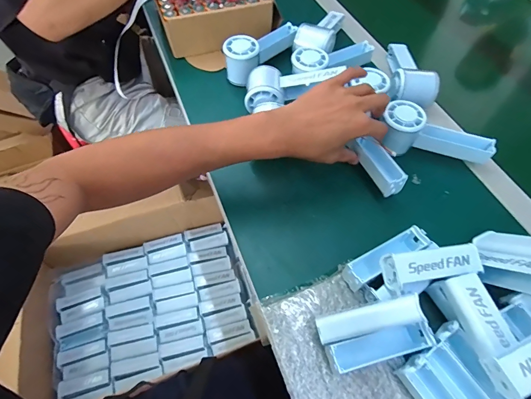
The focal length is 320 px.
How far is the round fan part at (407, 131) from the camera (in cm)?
45.4
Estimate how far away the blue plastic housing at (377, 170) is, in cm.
42.3
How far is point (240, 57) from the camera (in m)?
0.510
